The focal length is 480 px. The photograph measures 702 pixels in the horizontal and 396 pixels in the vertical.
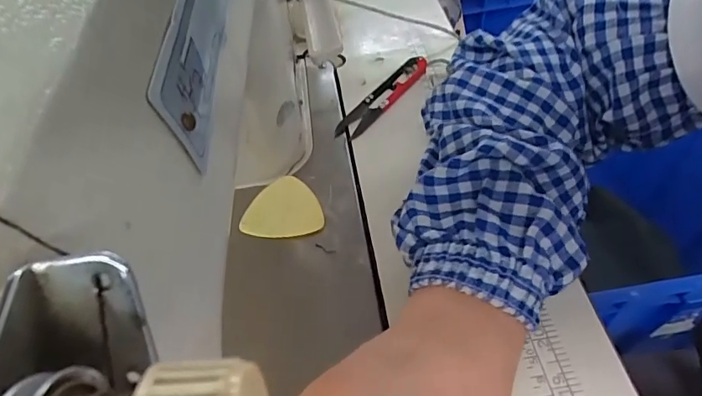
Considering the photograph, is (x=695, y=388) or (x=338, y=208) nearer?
(x=338, y=208)

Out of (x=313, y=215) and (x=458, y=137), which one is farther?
(x=313, y=215)

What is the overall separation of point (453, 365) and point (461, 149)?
12.0 centimetres

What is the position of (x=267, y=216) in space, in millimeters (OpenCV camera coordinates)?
(-55, 13, 321)

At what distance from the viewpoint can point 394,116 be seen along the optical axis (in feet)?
1.261

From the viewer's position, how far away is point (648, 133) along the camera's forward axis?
28.7cm

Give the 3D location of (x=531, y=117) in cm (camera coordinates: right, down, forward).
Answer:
(10.4, -4.7, 27.8)

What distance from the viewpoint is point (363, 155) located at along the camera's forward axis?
14.15 inches

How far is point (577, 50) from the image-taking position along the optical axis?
28.7 centimetres

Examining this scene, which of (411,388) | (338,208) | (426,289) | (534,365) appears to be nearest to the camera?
(411,388)

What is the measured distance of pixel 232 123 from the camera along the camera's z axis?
0.489ft

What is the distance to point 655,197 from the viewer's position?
998mm

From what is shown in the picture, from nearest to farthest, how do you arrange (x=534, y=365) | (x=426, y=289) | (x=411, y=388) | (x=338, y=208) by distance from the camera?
(x=411, y=388), (x=426, y=289), (x=534, y=365), (x=338, y=208)

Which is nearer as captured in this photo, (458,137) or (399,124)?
(458,137)

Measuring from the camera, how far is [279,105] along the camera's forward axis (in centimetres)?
31.5

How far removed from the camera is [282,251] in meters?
0.312

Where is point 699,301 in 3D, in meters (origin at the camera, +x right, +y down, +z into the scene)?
(0.491, 0.146, 0.679)

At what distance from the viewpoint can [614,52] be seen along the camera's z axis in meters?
0.268

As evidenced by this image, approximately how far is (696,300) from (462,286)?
639 millimetres

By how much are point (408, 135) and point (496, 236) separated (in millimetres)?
156

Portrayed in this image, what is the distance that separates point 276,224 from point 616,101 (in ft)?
0.713

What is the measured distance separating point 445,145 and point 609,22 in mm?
115

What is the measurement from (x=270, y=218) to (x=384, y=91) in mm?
150
